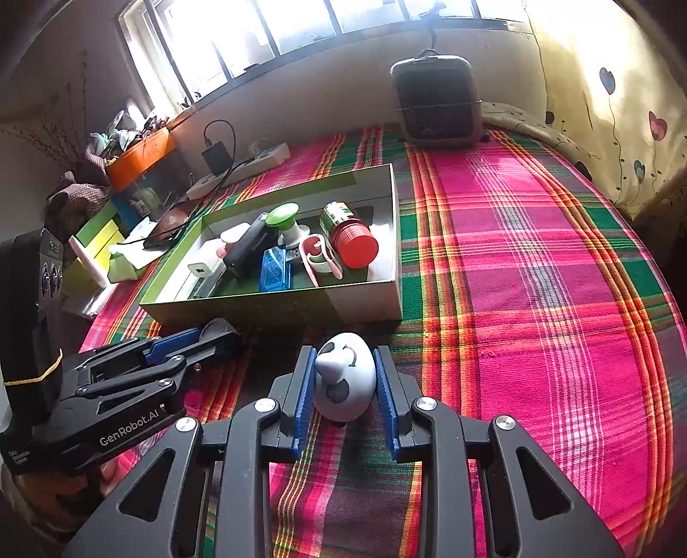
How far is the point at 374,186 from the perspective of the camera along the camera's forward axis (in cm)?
24.0

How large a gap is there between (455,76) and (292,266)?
30.3 cm

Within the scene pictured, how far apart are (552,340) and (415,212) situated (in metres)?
0.158

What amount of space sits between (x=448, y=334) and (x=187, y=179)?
80.7 cm

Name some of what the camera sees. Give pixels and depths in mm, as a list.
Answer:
- plaid-covered counter (537, 266): 145 mm

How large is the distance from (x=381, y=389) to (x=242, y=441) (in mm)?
55

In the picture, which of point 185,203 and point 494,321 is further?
point 185,203

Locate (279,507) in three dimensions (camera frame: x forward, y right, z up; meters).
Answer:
(0.097, -0.032, -0.112)

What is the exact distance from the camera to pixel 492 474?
52 mm

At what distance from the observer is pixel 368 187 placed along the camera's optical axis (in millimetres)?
242

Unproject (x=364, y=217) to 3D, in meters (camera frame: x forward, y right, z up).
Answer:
(0.237, 0.021, 0.065)

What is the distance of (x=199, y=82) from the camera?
47.5cm

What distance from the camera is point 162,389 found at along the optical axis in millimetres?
89

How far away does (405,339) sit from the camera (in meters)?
0.146

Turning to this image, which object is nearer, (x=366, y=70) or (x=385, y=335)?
(x=385, y=335)

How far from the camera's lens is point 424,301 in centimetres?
15.9

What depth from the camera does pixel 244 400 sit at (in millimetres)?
150
